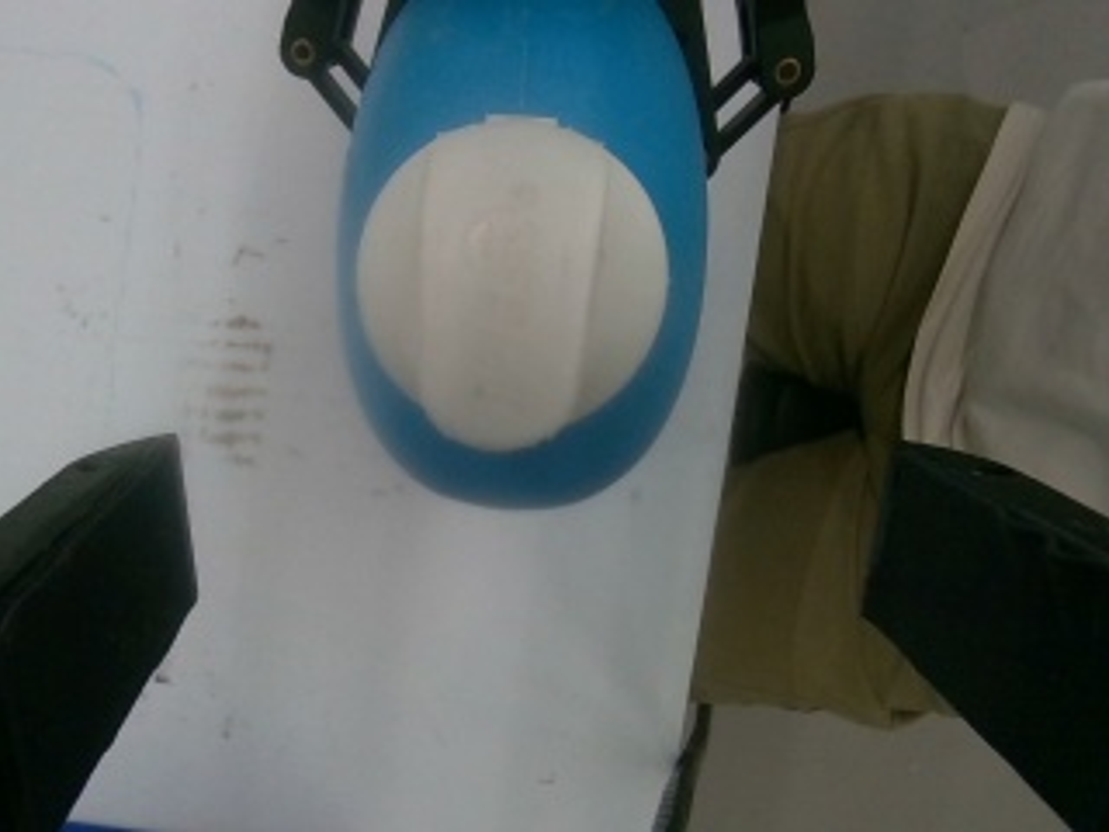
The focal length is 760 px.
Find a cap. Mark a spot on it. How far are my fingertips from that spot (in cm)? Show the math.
Where the fingertips would meet: pixel (515, 466), depth ≈ 11.4 cm
Cap: pixel (514, 286), depth ≈ 7.4 cm
Ahead = object depth − fingertip depth = 7.4 − 11.4 = -4.0 cm
Right of the fingertips ≈ -0.3 cm
Down from the fingertips ≈ -2.0 cm
Distance = √(ahead² + right² + down²) = √((-4.0)² + (-0.3)² + (-2.0)²) = 4.5 cm
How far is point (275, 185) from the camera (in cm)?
36.2
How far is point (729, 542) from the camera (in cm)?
51.6
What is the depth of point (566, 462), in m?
0.106
